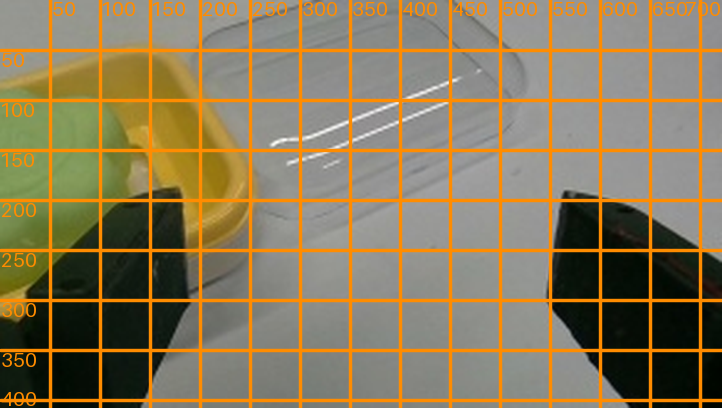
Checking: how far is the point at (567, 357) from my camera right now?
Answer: 27.1 centimetres.
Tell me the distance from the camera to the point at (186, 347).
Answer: 24.5 centimetres.
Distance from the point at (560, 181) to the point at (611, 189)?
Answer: 3.1 centimetres.
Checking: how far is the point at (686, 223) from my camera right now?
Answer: 32.6 centimetres.
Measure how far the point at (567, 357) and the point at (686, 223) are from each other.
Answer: 12.1 centimetres.
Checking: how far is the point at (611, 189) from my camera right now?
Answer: 33.7 centimetres.
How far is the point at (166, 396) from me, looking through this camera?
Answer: 23.0 centimetres.
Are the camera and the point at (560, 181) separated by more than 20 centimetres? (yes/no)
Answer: Yes.
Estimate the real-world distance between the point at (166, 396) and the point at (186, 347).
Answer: 2.4 centimetres.
